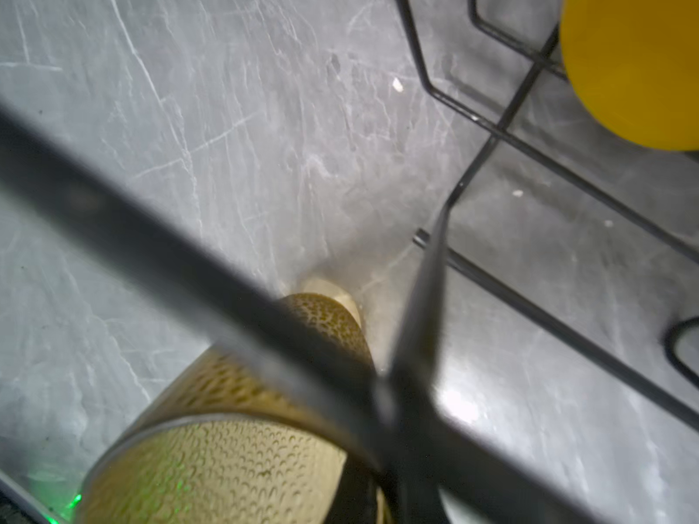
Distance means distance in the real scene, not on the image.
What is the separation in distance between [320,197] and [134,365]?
0.14 meters

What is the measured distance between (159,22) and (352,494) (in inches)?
7.66

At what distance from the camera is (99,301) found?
0.17 metres

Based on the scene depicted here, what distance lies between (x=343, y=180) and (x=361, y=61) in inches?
1.87

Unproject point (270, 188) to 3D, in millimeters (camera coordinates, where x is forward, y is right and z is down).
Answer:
(142, -36, -33)

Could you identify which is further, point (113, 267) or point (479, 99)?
point (113, 267)

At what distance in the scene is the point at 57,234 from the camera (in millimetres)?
168

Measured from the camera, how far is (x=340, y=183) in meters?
0.13

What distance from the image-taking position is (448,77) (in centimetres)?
11.6

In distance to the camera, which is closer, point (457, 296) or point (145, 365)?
point (457, 296)

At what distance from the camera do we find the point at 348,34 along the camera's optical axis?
0.12m

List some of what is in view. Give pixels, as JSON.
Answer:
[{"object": "olive-brown tumbler", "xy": [225, 444]}]

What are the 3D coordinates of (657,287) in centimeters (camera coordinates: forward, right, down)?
(10.8, 12.6, 1.0)

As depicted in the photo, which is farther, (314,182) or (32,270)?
(32,270)

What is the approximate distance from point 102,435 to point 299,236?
0.16 metres

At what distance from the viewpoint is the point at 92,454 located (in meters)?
0.19

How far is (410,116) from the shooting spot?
0.403 feet

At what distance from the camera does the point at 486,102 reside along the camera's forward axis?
0.374ft
